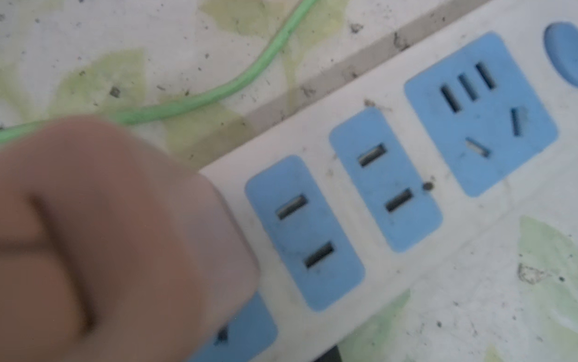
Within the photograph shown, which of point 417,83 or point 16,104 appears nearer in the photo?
point 417,83

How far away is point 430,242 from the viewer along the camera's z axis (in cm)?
8.1

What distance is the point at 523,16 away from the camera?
9.2 cm

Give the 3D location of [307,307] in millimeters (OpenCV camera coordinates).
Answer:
(5, 30, 79)

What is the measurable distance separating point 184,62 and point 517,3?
112 mm

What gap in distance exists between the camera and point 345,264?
0.264 feet

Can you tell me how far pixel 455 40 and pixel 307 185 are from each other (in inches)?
2.44

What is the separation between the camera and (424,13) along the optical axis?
115mm

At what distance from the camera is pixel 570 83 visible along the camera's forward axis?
88 millimetres

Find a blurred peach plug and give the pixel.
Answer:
[45, 251]

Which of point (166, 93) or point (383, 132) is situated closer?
point (383, 132)

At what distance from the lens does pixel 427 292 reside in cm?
10.2

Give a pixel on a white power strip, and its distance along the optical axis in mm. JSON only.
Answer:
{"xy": [441, 164], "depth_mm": 84}

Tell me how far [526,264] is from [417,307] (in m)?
0.043

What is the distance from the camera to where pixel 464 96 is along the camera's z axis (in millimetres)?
87

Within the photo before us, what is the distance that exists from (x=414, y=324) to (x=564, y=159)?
2.61 inches

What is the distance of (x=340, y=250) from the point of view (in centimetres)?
8.1

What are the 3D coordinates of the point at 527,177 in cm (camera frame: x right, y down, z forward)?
(6.9, -0.1, 8.4)
